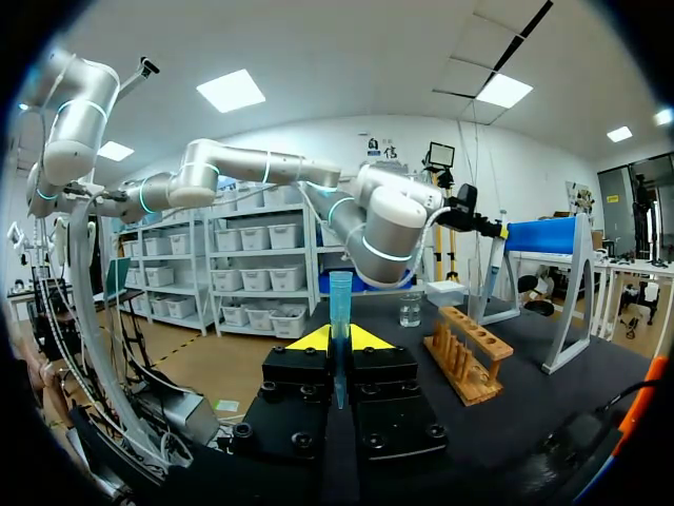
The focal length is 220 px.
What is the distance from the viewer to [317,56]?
1.455 meters

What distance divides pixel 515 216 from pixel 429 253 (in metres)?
1.557

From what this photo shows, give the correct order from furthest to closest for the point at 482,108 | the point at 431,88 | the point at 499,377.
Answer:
1. the point at 482,108
2. the point at 431,88
3. the point at 499,377

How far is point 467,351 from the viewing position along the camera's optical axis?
0.880 feet

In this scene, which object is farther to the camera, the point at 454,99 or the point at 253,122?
the point at 253,122

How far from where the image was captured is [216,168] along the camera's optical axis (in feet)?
1.683

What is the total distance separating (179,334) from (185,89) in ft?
9.162

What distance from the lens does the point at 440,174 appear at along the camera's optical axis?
2.059 metres

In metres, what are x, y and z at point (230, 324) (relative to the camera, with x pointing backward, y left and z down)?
(-2.172, 1.257, 0.877)

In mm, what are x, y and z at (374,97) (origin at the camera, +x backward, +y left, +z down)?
(-2154, -382, -1732)

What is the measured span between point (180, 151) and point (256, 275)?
262.0 centimetres

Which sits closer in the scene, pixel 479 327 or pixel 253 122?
pixel 479 327

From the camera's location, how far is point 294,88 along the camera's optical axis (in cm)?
190.6

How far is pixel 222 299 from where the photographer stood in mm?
2404

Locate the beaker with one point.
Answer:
(411,308)

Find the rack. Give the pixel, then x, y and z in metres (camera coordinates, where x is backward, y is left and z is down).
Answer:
(469, 353), at (-0.259, -0.187, 0.157)

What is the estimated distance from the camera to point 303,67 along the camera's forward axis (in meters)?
1.599

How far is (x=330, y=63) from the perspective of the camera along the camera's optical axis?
1573 millimetres

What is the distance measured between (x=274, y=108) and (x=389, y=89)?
1.362 m
